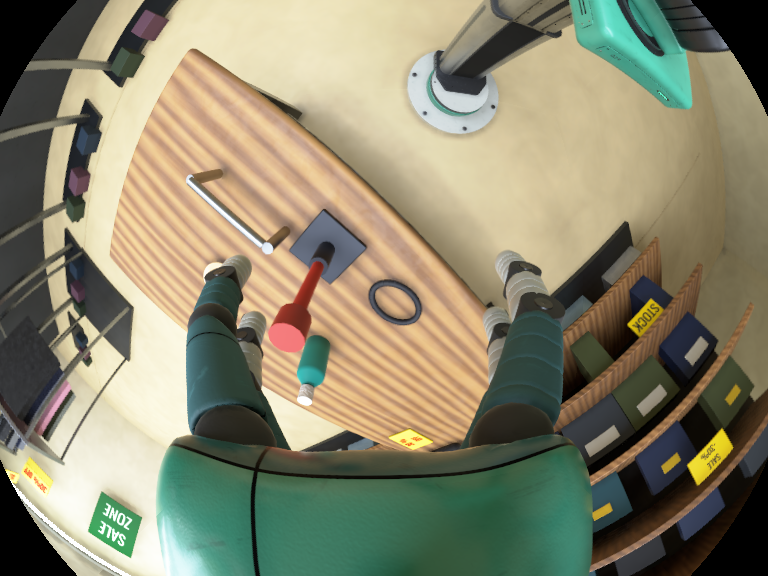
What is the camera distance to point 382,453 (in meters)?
0.036

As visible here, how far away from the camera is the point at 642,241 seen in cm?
138.8

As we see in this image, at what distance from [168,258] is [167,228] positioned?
8.7 centimetres

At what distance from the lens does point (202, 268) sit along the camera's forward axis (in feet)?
1.730

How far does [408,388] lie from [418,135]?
1151 millimetres

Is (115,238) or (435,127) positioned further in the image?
(435,127)

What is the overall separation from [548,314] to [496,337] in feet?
0.174

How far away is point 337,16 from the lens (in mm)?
747

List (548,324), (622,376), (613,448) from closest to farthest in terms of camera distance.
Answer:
(548,324) → (613,448) → (622,376)

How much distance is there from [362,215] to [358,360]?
39.7 cm

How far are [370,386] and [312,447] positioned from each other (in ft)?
8.521

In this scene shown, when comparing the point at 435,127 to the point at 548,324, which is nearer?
the point at 548,324

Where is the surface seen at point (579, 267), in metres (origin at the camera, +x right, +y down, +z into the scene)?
(1.471, -0.154, 1.508)

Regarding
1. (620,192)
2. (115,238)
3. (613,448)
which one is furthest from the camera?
(620,192)

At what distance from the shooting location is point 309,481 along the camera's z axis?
26mm

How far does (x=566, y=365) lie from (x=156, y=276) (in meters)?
2.322

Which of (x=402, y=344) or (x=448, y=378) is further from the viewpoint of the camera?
(x=448, y=378)

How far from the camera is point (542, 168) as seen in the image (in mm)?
1179

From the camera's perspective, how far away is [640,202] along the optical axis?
1221mm

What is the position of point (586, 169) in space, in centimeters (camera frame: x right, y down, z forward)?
(132.2, -77.4, 115.3)

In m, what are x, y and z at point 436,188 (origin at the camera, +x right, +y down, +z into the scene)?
(0.279, -0.529, 1.257)

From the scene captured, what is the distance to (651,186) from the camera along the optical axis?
113.9cm

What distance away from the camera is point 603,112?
36.76 inches
